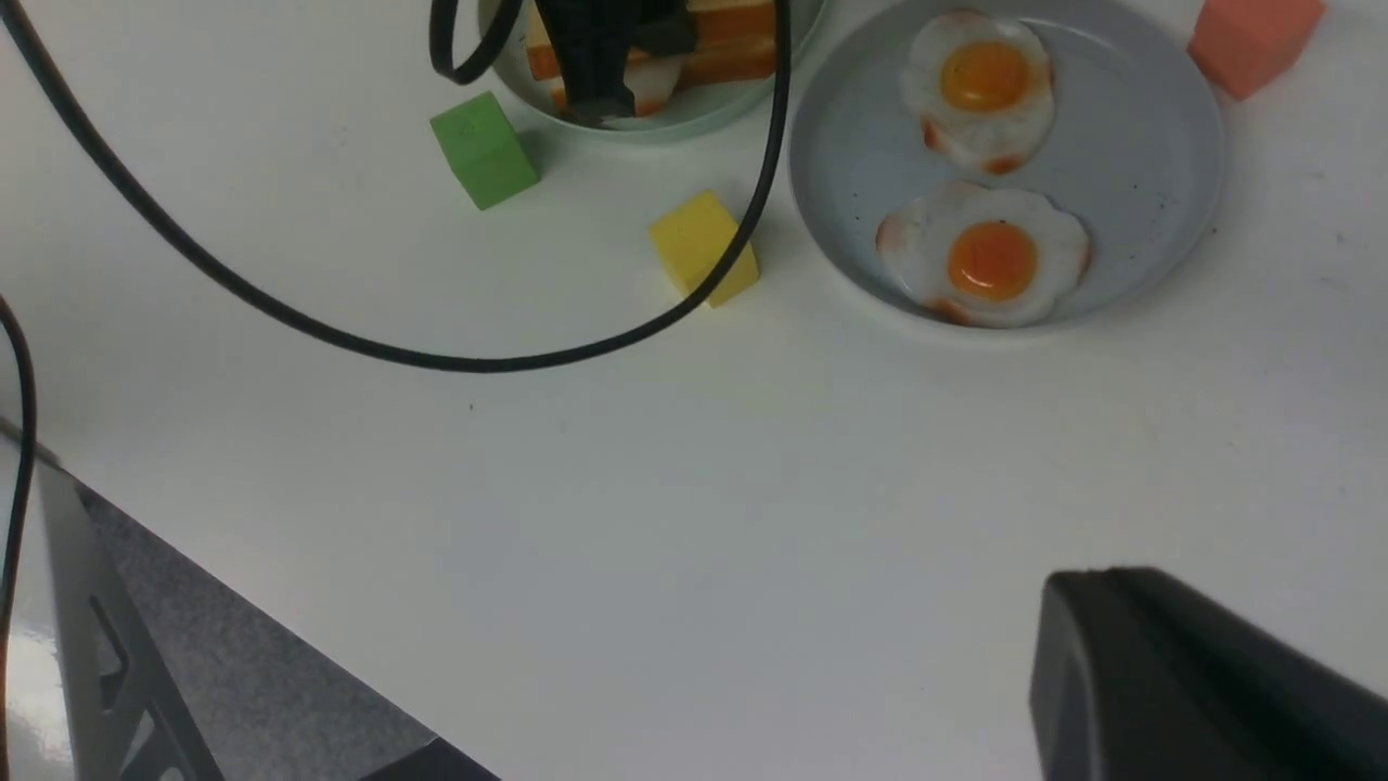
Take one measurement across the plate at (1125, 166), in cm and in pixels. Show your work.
Real size: about 18.9 cm
Edges: (789, 165), (1223, 165)
Size in pixels = 1223 - 789 = 434 px
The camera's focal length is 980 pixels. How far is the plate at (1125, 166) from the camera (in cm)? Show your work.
Distance from the camera = focal length * real size / size in pixels = 980 * 18.9 / 434 = 42.7 cm
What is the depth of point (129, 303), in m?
0.53
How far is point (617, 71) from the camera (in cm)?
39.3
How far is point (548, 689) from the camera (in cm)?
41.0
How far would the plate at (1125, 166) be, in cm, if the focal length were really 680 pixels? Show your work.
Distance from the camera = focal length * real size / size in pixels = 680 * 18.9 / 434 = 29.6 cm
